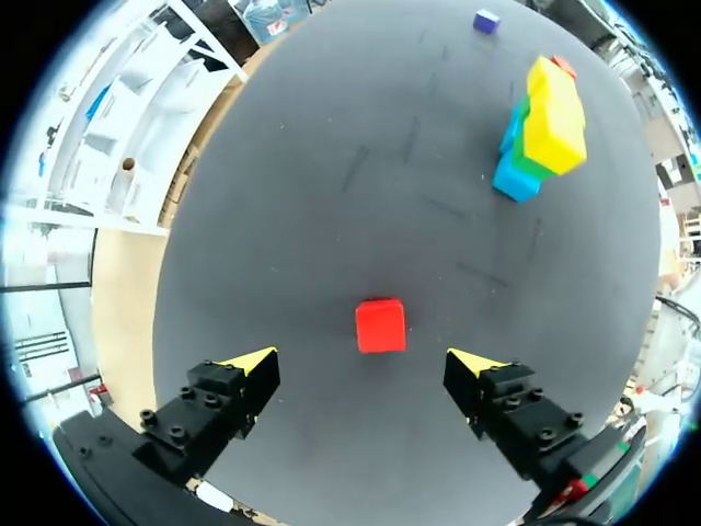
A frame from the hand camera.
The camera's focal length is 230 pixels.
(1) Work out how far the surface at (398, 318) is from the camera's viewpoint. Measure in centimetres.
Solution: Looks like 14.1 cm.
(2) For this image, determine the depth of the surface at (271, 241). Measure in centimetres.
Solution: Estimated at 18.1 cm.
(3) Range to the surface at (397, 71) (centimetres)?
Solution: 16.9 cm, roughly.
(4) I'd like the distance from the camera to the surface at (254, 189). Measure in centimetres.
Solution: Around 18.4 cm.
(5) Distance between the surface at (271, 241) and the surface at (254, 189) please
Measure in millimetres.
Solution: Roughly 54 mm.
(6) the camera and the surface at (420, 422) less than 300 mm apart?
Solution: yes
